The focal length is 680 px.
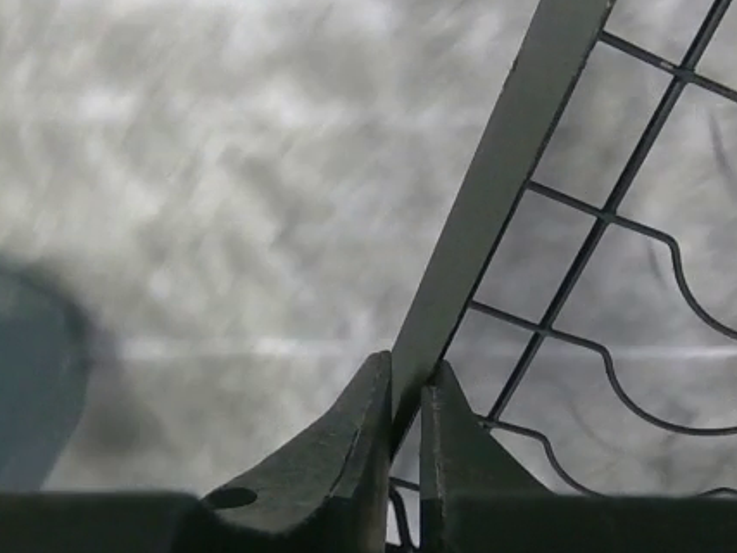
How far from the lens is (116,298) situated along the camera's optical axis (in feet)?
0.706

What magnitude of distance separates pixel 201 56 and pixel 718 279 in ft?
0.508

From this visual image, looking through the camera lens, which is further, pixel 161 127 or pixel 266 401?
pixel 266 401

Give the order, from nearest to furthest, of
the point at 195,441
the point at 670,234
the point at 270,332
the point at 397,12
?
the point at 397,12
the point at 670,234
the point at 270,332
the point at 195,441

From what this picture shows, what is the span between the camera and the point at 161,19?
17.0 centimetres

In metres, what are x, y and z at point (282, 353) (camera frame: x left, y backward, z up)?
(0.027, -0.220, -0.025)

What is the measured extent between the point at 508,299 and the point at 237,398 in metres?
0.097

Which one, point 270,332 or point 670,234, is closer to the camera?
point 670,234

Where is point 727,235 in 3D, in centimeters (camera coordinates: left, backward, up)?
(-10.1, -18.2, 1.1)

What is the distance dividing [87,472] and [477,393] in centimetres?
14.8

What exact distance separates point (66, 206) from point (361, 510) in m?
0.154

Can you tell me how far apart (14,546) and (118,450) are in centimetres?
23.4

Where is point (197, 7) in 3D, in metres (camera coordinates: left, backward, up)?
(0.041, -0.167, 0.064)

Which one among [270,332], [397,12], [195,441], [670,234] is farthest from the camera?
[195,441]

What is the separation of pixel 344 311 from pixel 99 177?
7.8 cm

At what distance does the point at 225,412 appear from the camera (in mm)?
236

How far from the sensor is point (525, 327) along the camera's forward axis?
205mm

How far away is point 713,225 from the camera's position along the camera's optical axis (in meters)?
0.181

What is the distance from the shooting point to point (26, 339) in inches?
7.88

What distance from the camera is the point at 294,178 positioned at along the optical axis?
188mm

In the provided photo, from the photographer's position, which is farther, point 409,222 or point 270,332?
point 270,332

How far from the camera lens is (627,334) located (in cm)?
20.3

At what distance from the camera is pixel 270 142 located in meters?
0.183
